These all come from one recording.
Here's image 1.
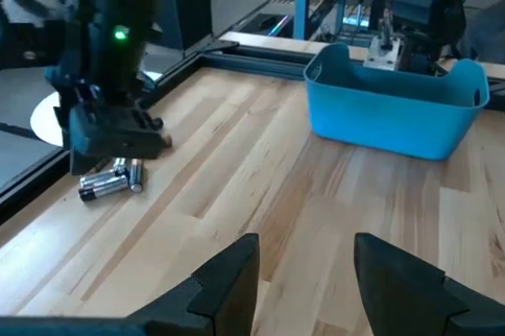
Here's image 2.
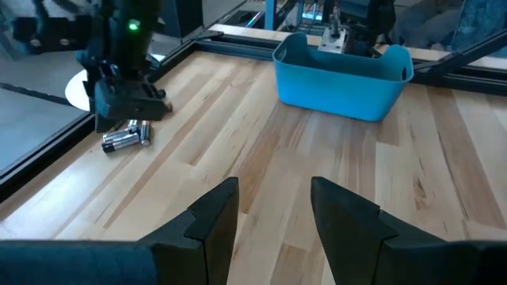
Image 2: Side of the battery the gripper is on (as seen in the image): right
